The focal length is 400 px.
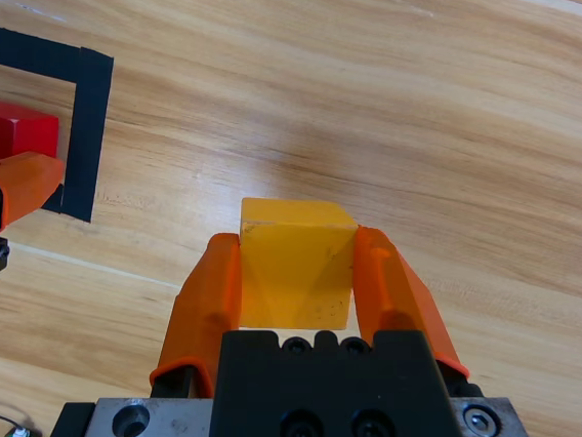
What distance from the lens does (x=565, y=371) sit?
0.905 ft

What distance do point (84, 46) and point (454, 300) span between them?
0.898ft

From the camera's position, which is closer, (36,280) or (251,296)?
(251,296)

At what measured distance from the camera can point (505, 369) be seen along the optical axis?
10.87 inches

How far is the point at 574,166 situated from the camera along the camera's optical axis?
239 mm

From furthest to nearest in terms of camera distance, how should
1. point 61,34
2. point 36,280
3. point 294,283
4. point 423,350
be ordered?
point 36,280
point 61,34
point 294,283
point 423,350

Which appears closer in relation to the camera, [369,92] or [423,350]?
[423,350]

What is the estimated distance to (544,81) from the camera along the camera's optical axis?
22.7 cm

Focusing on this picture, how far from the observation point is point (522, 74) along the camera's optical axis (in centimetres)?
22.6

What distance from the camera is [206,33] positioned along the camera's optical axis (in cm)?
22.3

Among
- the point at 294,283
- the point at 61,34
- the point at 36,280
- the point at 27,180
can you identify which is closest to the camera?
the point at 294,283

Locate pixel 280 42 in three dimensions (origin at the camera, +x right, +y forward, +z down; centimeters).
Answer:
(-0.6, 22.4, -9.8)

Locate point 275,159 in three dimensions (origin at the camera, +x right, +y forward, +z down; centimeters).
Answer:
(-1.0, 24.1, -3.5)

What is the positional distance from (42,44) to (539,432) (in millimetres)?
414

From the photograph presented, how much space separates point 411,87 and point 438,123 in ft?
0.09

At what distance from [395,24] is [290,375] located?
8.17 inches

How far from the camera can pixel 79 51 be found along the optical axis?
0.743 ft

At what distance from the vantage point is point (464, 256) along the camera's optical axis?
25.5 cm

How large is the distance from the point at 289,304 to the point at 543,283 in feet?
0.65

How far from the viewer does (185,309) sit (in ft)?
0.34

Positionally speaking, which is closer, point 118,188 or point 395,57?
point 395,57

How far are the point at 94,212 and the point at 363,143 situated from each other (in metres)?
0.17

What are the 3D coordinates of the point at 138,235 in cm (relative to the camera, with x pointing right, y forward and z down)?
(-9.8, 25.5, 1.1)
